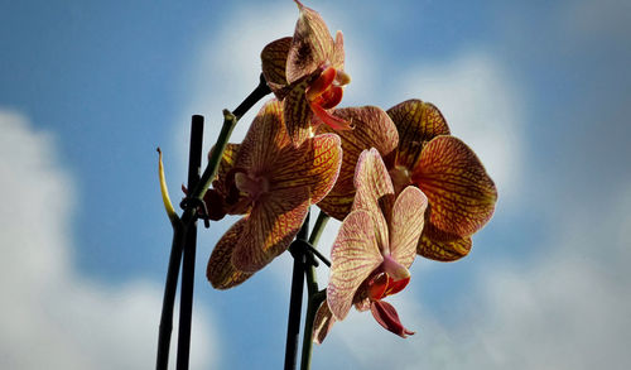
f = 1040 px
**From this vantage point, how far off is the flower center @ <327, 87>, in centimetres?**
Approximately 41.5 centimetres.

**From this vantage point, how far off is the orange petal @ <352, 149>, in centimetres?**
Approximately 43.7 centimetres.

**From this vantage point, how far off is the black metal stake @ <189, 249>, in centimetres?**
Approximately 40.4 centimetres.

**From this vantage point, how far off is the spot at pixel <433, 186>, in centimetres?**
Approximately 44.8 centimetres.

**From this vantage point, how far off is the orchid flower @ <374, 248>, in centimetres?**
Approximately 40.1 centimetres.

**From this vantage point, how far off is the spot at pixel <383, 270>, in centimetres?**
Approximately 40.4 centimetres.

